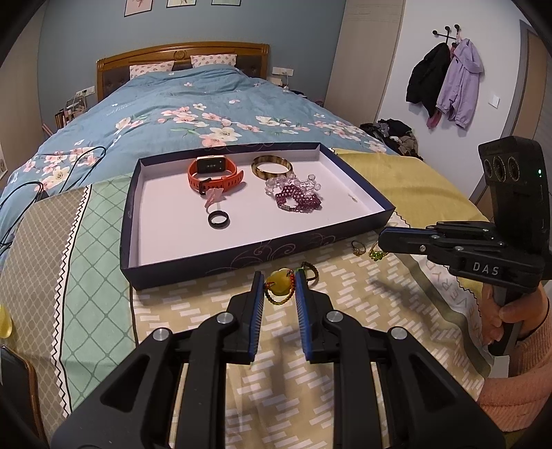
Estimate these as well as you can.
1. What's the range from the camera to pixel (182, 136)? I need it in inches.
About 18.5 in from the camera.
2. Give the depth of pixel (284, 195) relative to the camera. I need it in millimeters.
264 mm, roughly.
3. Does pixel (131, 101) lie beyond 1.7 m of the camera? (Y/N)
N
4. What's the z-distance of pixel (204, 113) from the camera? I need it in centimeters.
It's roughly 69.8 cm from the lens.
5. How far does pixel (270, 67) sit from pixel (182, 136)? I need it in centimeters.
206.2 cm or so.
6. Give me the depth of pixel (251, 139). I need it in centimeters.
Estimated at 55.7 cm.
